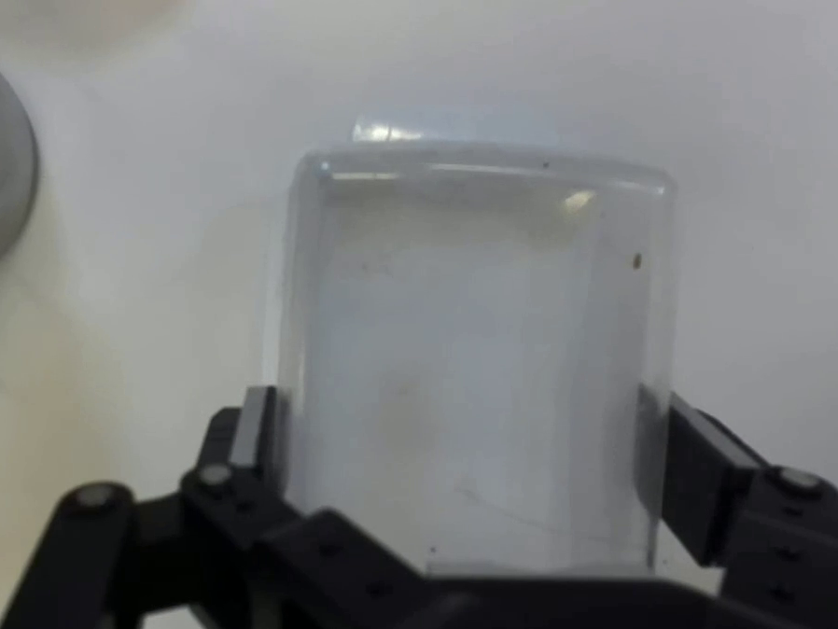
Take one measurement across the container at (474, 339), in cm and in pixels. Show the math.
Real span: about 11.8 cm
Edges: (277, 345), (668, 374)
Span in pixels = sqrt((668 - 277)^2 + (374 - 345)^2) = 392 px
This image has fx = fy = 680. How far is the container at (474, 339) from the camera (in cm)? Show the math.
Distance from the camera = focal length * real span / span in pixels = 680 * 11.8 / 392 = 20.5 cm
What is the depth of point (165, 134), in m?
0.218
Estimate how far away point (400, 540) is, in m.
0.205
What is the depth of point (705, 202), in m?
0.201
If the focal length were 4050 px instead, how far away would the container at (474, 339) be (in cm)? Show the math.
Distance from the camera = focal length * real span / span in pixels = 4050 * 11.8 / 392 = 121.9 cm
